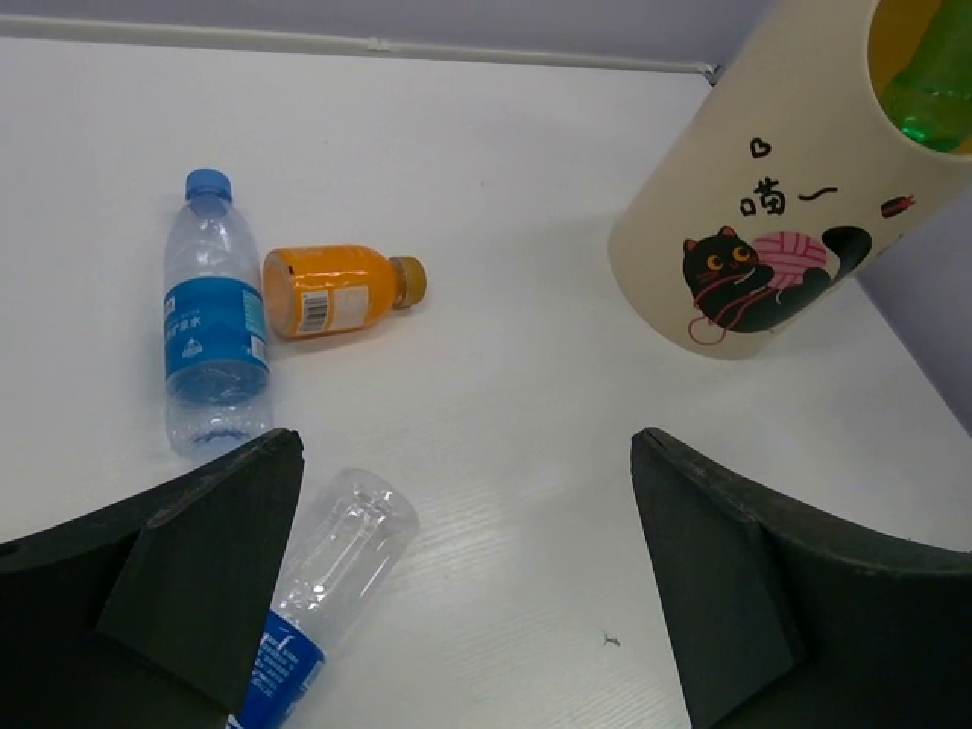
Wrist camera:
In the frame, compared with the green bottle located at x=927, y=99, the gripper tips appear lower.
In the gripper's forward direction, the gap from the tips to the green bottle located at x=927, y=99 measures 30.8cm.
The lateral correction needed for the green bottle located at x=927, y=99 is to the right.
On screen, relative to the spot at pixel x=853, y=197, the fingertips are lower.
